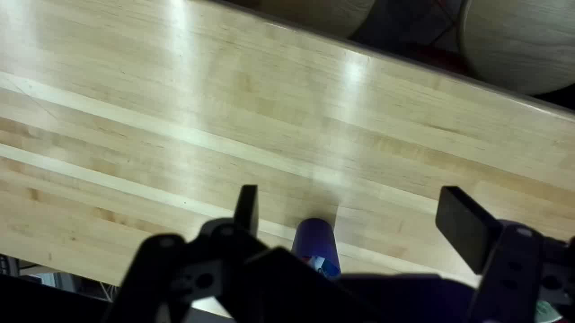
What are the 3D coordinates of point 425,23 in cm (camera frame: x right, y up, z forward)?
(51.8, 52.1, 124.1)

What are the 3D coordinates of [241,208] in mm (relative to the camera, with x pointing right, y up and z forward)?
(-19, -19, 133)

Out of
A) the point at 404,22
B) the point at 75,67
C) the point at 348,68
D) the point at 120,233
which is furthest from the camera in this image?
the point at 404,22

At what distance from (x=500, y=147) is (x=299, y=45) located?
0.306 metres

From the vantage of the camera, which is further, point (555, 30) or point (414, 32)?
point (414, 32)

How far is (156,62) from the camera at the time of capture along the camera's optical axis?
0.442 meters

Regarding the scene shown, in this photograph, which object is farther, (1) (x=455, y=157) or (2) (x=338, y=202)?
(2) (x=338, y=202)

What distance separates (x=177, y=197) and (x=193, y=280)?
468mm

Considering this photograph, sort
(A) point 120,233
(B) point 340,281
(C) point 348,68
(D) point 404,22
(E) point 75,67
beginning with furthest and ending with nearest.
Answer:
(D) point 404,22
(A) point 120,233
(E) point 75,67
(C) point 348,68
(B) point 340,281

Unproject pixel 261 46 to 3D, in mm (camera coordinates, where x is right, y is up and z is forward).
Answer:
(-33, 146, 417)

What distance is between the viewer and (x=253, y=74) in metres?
0.436

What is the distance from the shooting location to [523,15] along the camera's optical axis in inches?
23.96

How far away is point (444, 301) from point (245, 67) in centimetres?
39.4

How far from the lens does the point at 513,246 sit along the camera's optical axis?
106mm

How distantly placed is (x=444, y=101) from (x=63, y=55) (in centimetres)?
51.4

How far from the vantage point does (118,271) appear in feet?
2.167

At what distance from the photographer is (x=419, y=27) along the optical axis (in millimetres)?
1249

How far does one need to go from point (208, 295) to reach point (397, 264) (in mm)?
528

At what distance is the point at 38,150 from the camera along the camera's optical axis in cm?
53.6

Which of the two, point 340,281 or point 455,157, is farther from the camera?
point 455,157

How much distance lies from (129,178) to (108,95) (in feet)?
0.467

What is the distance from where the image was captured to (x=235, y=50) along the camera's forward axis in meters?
0.423

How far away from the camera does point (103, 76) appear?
460 mm
